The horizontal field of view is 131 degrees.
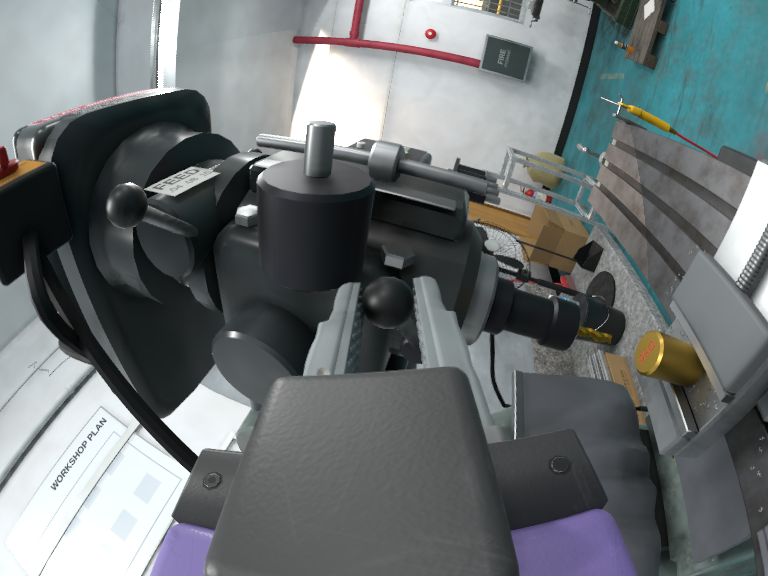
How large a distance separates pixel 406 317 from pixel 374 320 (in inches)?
0.57

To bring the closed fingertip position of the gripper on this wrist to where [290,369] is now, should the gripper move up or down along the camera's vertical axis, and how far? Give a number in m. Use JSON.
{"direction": "down", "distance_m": 0.053}

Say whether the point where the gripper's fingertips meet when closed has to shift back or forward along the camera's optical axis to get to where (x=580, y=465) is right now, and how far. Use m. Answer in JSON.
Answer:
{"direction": "back", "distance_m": 0.120}

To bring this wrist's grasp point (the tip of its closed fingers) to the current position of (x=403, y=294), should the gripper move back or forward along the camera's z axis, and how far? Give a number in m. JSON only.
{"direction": "back", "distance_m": 0.020}

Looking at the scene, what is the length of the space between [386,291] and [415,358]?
0.11 metres

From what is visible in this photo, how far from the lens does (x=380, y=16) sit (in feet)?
12.27

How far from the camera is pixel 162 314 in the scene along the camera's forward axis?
0.39 meters

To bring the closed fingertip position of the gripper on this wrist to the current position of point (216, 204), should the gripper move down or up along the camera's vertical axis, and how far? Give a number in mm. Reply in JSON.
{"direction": "up", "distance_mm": 70}

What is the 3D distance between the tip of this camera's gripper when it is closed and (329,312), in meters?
0.08

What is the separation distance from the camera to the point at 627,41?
2.18 metres

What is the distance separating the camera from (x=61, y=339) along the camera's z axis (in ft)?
0.57

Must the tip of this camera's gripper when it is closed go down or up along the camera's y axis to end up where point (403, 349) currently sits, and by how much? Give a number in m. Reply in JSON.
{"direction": "down", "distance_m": 0.040}

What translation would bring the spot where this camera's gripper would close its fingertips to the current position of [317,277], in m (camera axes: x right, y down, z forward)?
(-0.039, -0.009, 0.013)

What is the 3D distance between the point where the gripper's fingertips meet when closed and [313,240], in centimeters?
4.7

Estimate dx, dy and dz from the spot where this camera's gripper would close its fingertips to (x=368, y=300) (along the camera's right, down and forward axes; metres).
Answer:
(-0.009, 0.002, -0.019)

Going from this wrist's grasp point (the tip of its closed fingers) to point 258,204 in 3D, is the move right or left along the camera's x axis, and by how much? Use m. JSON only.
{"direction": "left", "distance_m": 0.071}

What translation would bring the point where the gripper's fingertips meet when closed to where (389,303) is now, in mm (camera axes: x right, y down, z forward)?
(0, 3, -23)

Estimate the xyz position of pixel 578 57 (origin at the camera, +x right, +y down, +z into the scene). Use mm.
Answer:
(2695, -3194, 3339)

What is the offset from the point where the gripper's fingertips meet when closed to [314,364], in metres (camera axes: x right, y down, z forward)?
(-0.025, 0.021, -0.063)
